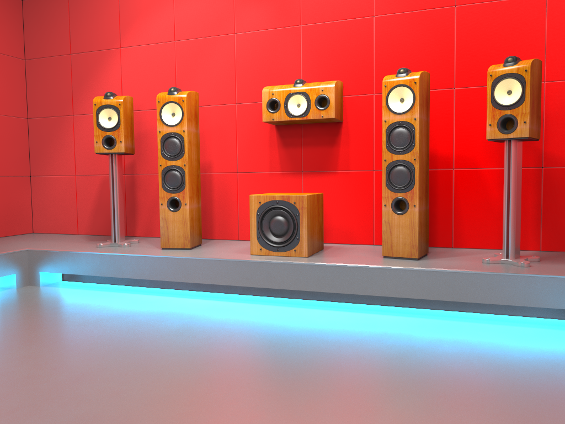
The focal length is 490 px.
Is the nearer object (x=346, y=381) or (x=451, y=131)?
(x=346, y=381)

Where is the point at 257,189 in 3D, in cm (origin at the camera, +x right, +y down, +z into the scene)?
(-18, -17, 355)

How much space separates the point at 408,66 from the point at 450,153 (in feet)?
2.02

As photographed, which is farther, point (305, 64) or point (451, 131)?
point (305, 64)

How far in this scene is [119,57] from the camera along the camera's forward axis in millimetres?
3883

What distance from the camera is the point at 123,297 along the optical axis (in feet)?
9.67

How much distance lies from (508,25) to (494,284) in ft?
5.30

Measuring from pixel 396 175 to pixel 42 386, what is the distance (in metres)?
1.93

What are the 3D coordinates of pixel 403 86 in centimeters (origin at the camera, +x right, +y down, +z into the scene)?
(65, -67, 264)

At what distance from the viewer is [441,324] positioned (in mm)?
2332

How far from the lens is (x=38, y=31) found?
4.14 m

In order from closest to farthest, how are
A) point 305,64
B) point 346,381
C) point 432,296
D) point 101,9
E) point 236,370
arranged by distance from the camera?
1. point 346,381
2. point 236,370
3. point 432,296
4. point 305,64
5. point 101,9

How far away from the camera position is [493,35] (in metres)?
2.95

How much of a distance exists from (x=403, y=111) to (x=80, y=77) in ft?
9.02

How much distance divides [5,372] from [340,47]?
264 centimetres

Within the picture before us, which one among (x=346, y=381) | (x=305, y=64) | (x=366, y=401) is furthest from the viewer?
(x=305, y=64)

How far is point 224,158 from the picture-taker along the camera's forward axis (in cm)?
363

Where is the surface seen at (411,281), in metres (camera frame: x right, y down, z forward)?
(0.64, 0.35, 2.44)

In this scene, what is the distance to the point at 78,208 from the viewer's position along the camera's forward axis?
13.5 feet

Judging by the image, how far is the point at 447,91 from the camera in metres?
3.06

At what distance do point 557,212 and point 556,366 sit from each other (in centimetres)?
137

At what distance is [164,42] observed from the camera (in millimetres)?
3732

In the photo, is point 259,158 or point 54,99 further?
point 54,99
